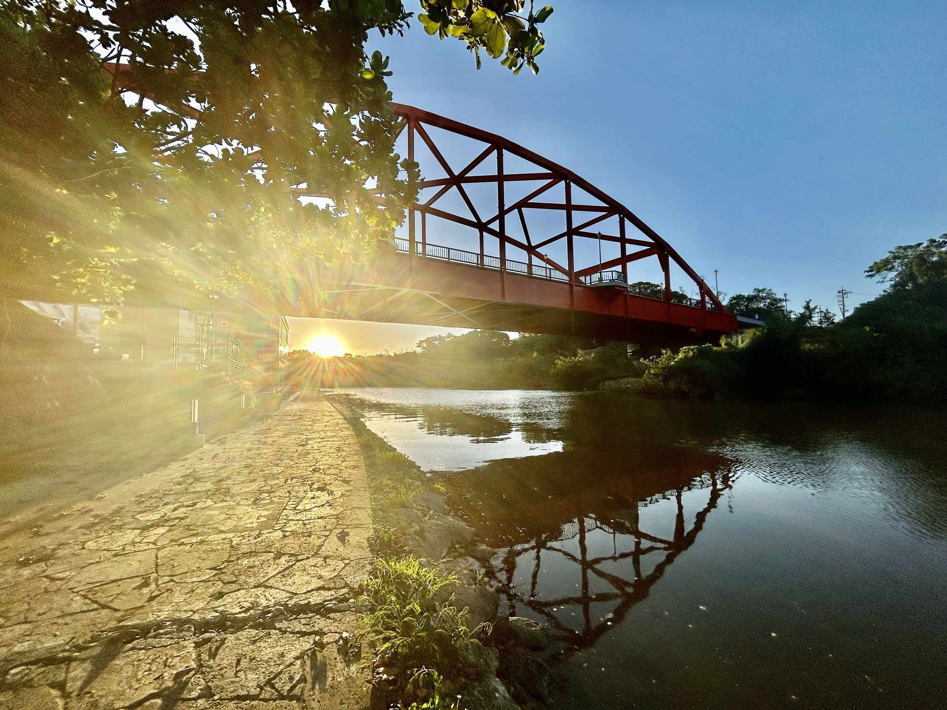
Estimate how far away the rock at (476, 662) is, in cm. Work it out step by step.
Edge pixels: (475, 639), (475, 679)
Physical span ≈ 25.3 cm
Span in the image = 679 − 639 = 40 px
Focal length ≈ 370 px
Depth = focal length × physical span ÷ span in the image = 370 × 25.3 ÷ 40 = 234.0 cm
